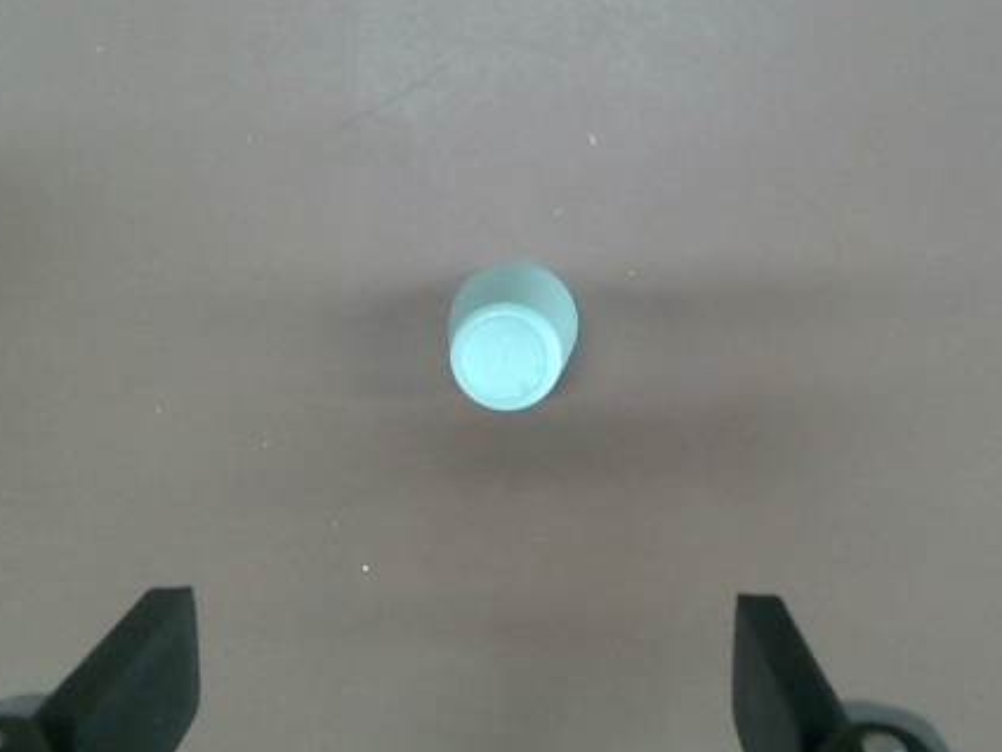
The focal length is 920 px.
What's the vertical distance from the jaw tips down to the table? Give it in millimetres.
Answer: 378
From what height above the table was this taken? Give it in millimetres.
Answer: 530
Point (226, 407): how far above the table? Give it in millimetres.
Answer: 0
